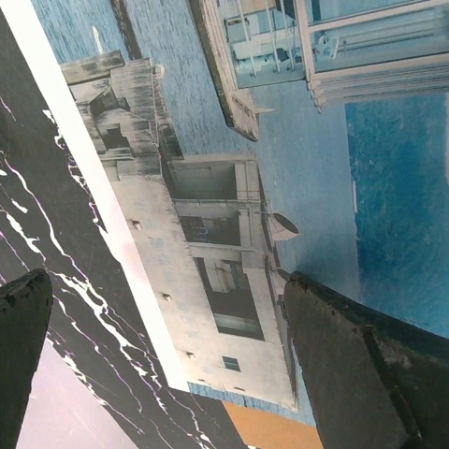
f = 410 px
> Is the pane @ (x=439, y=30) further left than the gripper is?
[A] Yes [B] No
[B]
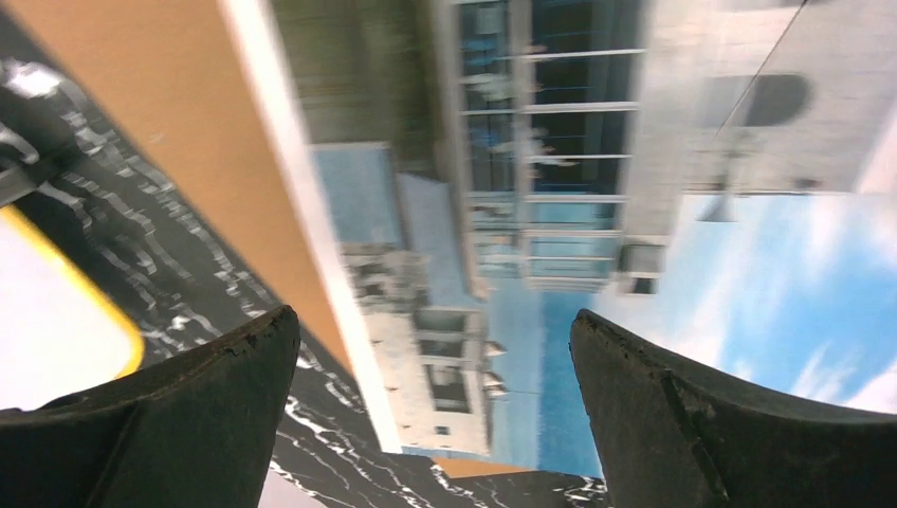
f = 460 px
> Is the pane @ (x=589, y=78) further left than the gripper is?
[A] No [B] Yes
[A]
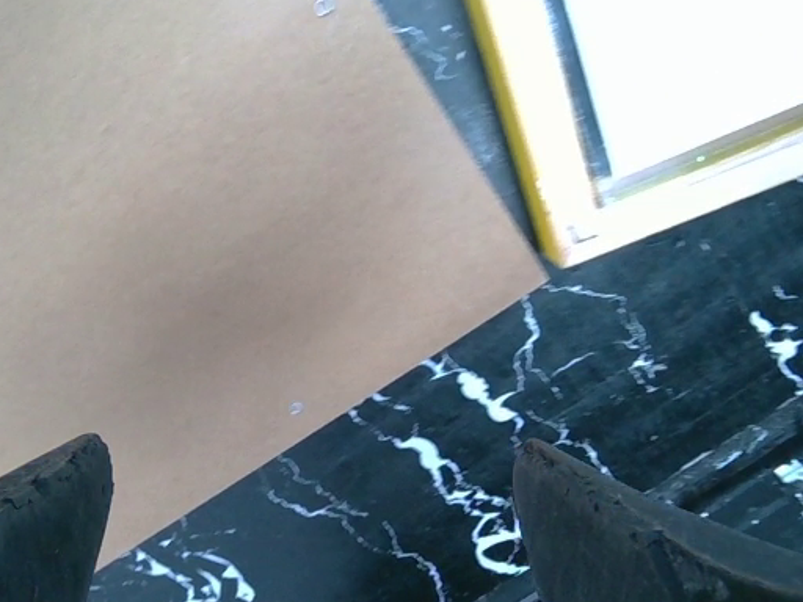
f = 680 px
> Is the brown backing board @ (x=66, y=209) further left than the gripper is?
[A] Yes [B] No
[A]
